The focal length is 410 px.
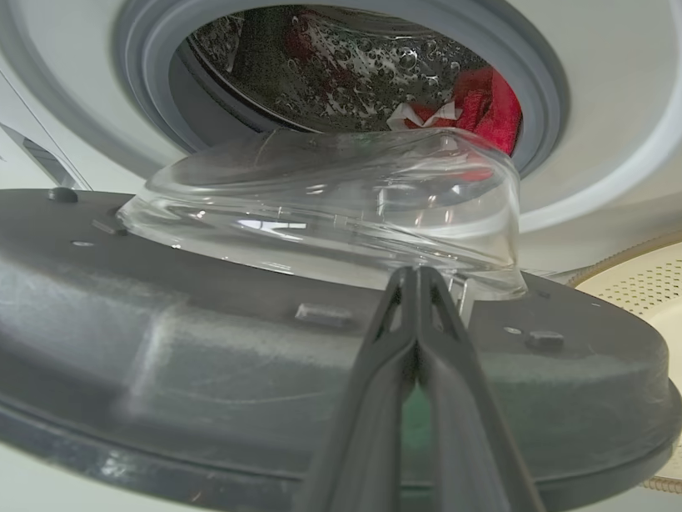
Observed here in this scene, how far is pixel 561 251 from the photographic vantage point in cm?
47.1

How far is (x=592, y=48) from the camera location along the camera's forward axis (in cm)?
21.2

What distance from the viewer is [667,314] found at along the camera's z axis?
0.440 meters

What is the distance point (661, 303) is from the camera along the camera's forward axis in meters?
0.432

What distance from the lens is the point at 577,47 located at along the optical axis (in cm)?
21.3

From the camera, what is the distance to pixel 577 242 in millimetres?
437

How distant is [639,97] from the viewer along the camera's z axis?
0.757ft

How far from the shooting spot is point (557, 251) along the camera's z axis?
0.474 meters

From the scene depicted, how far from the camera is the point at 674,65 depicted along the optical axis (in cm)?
20.3
